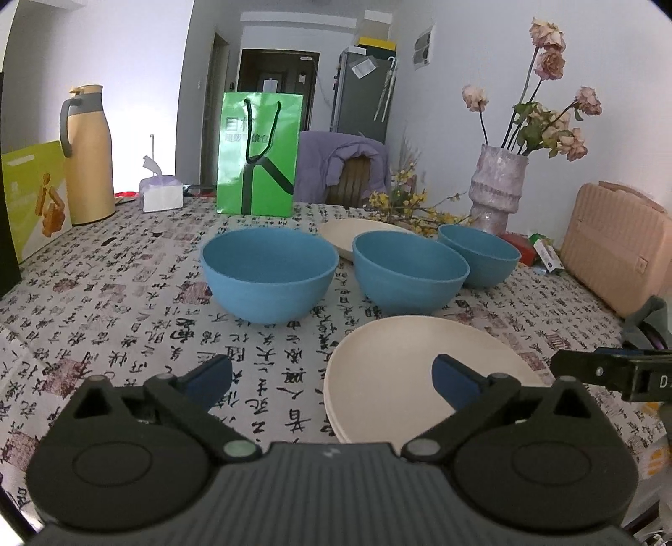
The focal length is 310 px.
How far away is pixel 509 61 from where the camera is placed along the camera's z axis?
1.05m

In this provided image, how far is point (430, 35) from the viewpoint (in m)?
1.83

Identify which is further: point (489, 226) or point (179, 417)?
point (489, 226)

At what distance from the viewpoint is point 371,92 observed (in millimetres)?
2900

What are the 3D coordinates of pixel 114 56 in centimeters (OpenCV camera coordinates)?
(-217.8, -222.4, 193.0)

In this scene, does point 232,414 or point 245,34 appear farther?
point 245,34

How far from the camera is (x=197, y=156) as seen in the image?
324.9cm

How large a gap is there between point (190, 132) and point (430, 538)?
142.86 inches

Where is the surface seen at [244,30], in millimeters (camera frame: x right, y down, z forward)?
(-1424, -4019, 3715)

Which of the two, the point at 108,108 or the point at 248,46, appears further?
the point at 248,46

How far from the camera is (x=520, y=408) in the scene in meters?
0.08

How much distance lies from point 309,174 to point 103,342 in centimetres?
119.0

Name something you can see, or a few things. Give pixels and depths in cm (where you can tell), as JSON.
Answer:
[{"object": "tissue box", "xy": [162, 195], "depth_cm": 65.7}, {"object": "pink case", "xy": [618, 248]}, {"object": "green paper bag", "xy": [261, 153], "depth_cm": 64.5}, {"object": "yellow thermos", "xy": [86, 156], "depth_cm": 49.6}]

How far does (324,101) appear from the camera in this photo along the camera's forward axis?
14.669 feet

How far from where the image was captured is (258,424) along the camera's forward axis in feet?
0.75

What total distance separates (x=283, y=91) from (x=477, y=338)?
5200 mm

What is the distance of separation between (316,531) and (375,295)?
33.8 centimetres

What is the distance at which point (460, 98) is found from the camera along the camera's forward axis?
156.8 centimetres
